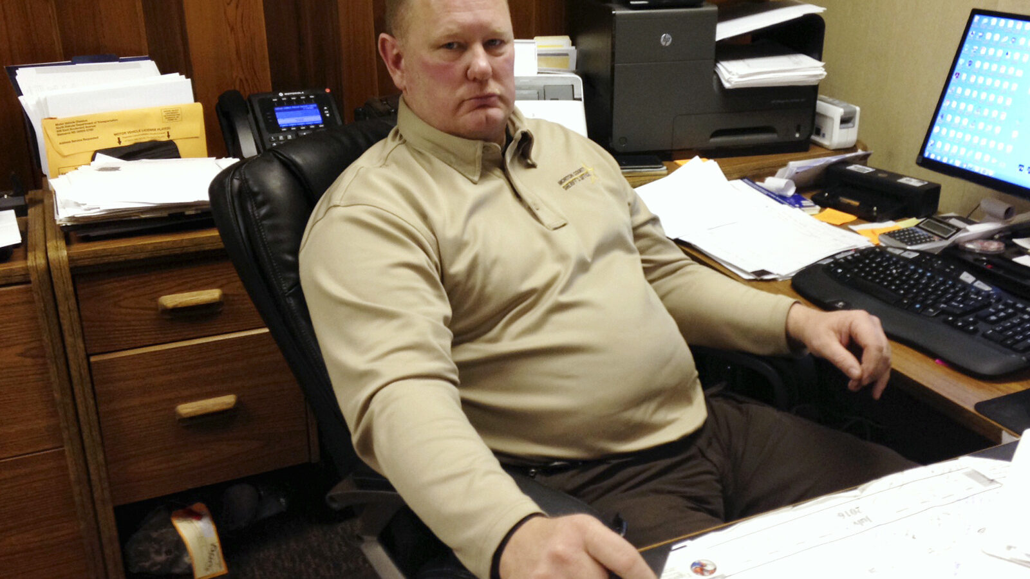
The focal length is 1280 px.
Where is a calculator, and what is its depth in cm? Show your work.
Position in the image: (924, 234)
Edges: (880, 241), (971, 224)
Apparent span = sqrt((971 - 880)**2 + (241 - 224)**2) = 93 px
True span ~ 14.4 cm
Distance = focal length * true span / apparent span = 1280 * 14.4 / 93 = 198.2 cm
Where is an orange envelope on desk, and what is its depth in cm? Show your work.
Position in the image: (121, 132)
Edges: (46, 144), (202, 121)
Apparent span = sqrt((202 - 46)**2 + (144 - 121)**2) = 158 px
True span ~ 26.0 cm
Distance = focal length * true span / apparent span = 1280 * 26.0 / 158 = 210.6 cm
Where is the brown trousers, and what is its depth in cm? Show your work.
Position in the image: (722, 473)
Edges: (521, 470), (914, 464)
Apparent span = sqrt((914 - 521)**2 + (470 - 464)**2) = 393 px
True span ~ 51.8 cm
Distance = focal length * true span / apparent span = 1280 * 51.8 / 393 = 168.7 cm
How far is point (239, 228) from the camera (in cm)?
156.6
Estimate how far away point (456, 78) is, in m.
1.698
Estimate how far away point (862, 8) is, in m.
2.424
